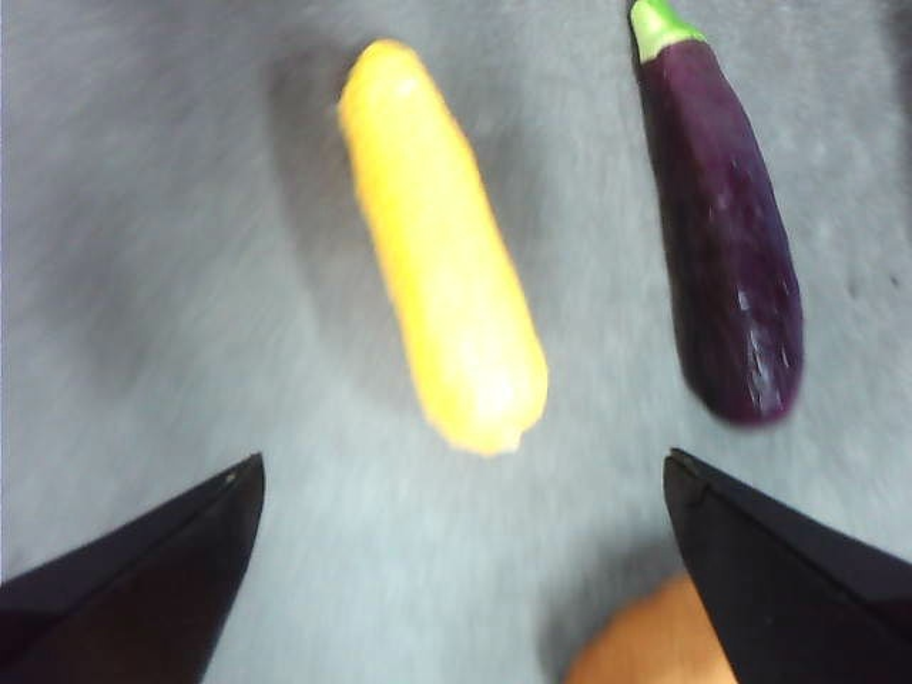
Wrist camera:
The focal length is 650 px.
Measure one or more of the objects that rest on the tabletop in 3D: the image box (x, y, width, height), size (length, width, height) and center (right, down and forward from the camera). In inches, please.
yellow zucchini: [339, 40, 208, 416], [5.4, 1.6, 1.6], [-0.3, -1.2, 8.6] in

